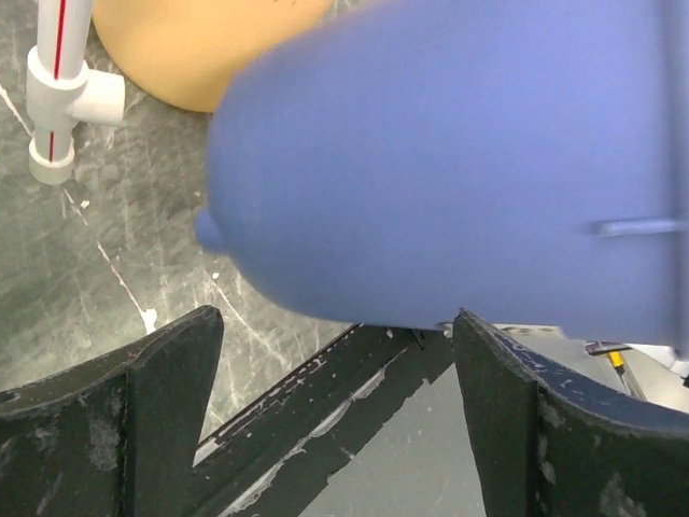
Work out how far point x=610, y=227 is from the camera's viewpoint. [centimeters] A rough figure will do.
17 cm.
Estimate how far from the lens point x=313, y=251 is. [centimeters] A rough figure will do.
25 cm.
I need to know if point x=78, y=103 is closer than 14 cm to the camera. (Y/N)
N.
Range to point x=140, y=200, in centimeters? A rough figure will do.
48 cm.
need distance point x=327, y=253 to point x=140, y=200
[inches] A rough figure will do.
12 in.
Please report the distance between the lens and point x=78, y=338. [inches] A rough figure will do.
16 in.
